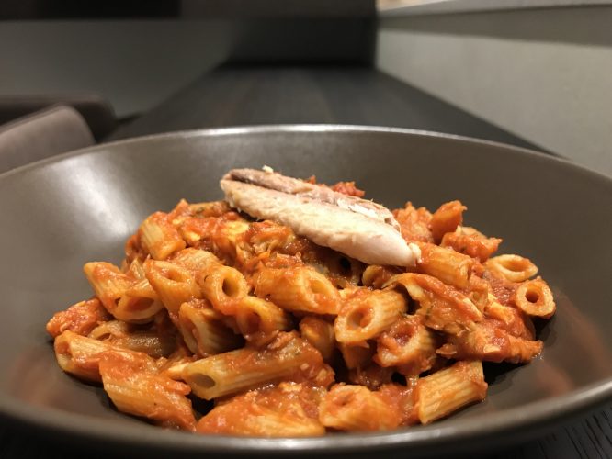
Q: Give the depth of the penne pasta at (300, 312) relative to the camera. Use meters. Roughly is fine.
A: 0.26 m.
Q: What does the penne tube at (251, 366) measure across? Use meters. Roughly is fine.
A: 0.01 m.
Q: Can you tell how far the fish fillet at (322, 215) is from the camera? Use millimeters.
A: 289 mm.
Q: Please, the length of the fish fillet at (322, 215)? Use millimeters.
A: 67 mm.
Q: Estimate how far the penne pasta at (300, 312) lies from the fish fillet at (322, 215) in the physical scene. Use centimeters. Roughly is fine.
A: 4 cm.
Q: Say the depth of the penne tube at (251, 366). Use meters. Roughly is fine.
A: 0.25 m.
